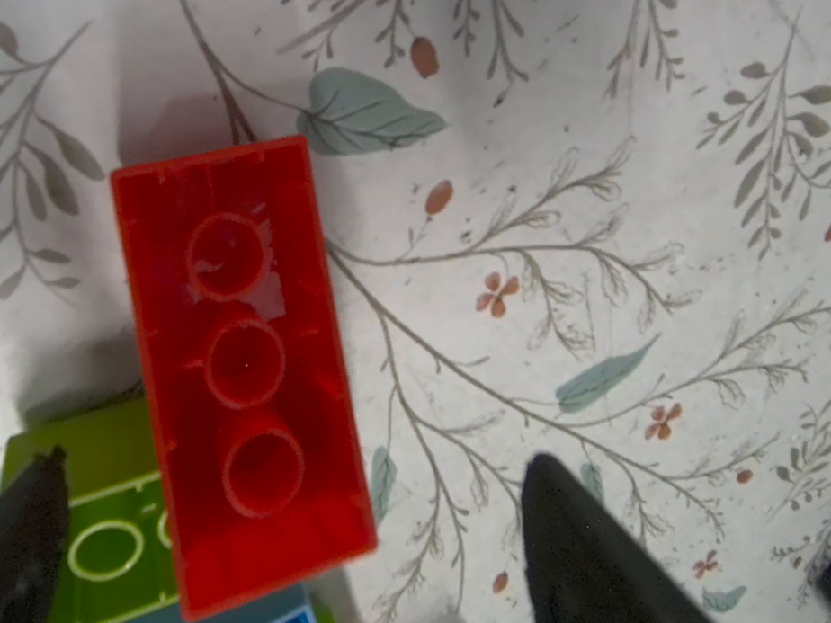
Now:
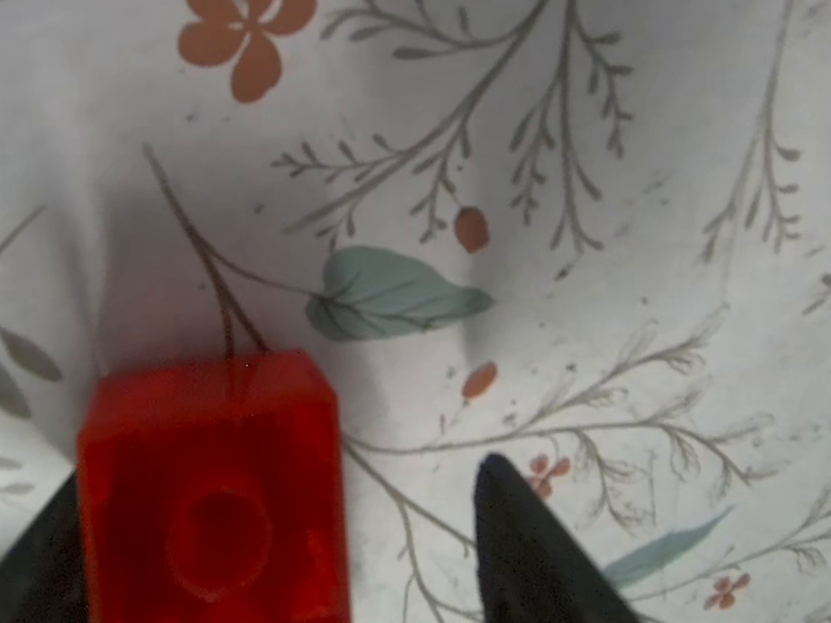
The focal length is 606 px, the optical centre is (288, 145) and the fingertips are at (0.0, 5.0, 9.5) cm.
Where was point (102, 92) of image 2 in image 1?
out of view
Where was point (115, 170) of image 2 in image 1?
out of view
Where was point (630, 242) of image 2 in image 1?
[550, 75]
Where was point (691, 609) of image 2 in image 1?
[634, 439]
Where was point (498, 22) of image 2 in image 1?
out of view
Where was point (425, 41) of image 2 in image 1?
out of view
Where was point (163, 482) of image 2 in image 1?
[185, 216]
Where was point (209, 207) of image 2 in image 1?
[219, 27]
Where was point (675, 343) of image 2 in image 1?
[595, 171]
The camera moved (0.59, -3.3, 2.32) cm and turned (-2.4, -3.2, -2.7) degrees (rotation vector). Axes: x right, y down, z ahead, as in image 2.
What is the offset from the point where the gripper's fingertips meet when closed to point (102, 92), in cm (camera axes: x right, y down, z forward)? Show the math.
Match in image 1: out of view, so can't triangulate
Depth by eye ≈ 7.7 cm
Right of the camera = (x - centre x) × depth / focal length = (102 - 288) × 7.7 / 606 = -2.4 cm
Down from the camera = (y - centre y) × depth / focal length = (92 - 145) × 7.7 / 606 = -0.7 cm
Offset = (right, down, depth) - fingertips = (-2.4, -0.7, 7.7) - (0.0, 5.0, 9.5) = (-2.4, -5.7, -1.8) cm
Would the fingertips close on that exact spot? no
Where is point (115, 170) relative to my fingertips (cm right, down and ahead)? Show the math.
Match in image 1: out of view, so can't triangulate
Depth by eye ≈ 8.1 cm
Right of the camera = (x - centre x) × depth / focal length = (115 - 288) × 8.1 / 606 = -2.3 cm
Down from the camera = (y - centre y) × depth / focal length = (170 - 145) × 8.1 / 606 = 0.3 cm
Offset = (right, down, depth) - fingertips = (-2.3, 0.3, 8.1) - (0.0, 5.0, 9.5) = (-2.3, -4.7, -1.4) cm
Would the fingertips close on that exact spot? no
